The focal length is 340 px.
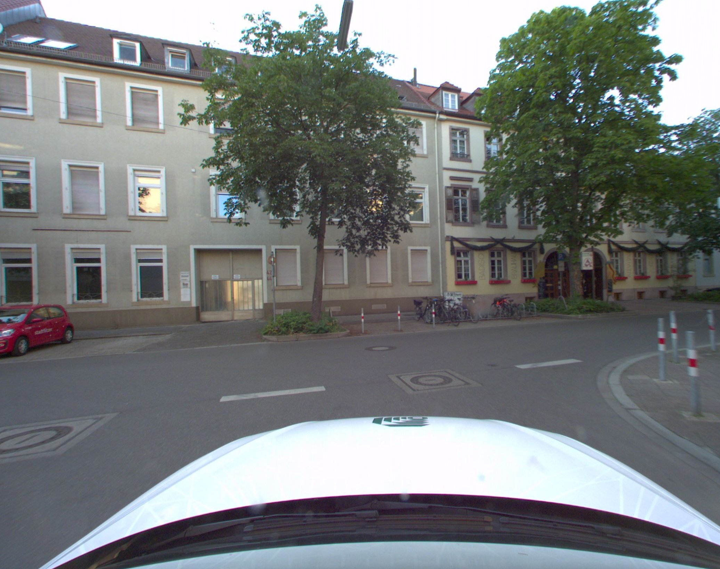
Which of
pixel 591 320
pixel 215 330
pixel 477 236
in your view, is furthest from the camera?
pixel 477 236

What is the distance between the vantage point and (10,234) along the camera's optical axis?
52.8ft

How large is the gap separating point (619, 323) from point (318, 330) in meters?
11.2

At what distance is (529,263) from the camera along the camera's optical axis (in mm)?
22048

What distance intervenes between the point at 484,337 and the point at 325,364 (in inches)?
201

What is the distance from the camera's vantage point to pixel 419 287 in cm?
1977

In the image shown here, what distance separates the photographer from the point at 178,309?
17.2 metres

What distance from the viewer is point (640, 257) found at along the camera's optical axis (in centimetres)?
2374

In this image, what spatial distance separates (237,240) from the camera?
17.7 metres

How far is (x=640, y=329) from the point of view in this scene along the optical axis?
9853mm

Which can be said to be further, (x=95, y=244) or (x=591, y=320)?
(x=95, y=244)

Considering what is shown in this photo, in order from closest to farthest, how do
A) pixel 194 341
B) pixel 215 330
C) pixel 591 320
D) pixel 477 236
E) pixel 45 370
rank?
1. pixel 45 370
2. pixel 194 341
3. pixel 591 320
4. pixel 215 330
5. pixel 477 236

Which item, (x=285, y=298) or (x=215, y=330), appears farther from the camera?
(x=285, y=298)

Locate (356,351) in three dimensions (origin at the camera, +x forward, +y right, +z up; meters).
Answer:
(8.47, -0.03, -1.65)

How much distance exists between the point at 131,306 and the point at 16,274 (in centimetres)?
668

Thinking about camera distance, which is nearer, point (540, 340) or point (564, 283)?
point (540, 340)

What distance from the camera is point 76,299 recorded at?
16.7 m

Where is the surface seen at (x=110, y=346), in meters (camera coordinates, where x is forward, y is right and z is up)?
(12.33, -8.27, -2.07)

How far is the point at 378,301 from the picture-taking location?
19213mm

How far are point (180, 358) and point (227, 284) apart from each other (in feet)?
32.0

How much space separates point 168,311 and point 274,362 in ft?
39.1

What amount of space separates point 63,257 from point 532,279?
81.5 ft

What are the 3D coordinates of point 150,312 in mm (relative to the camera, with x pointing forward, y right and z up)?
(16977, -9663, -1303)
